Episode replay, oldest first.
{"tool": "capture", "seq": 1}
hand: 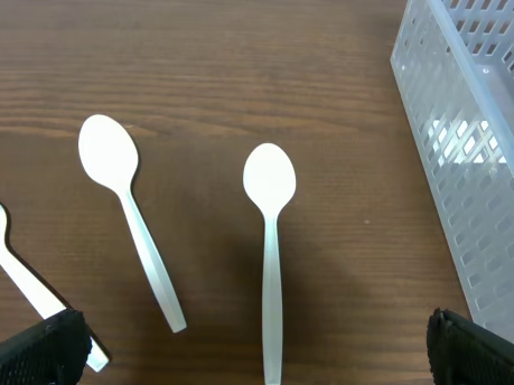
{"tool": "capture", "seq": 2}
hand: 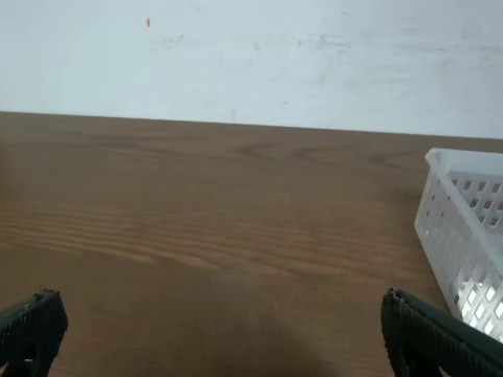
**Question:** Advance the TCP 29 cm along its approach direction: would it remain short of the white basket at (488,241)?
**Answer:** no

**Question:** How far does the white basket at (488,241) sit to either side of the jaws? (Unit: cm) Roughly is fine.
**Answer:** right 19

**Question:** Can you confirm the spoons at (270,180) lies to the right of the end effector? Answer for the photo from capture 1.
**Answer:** yes

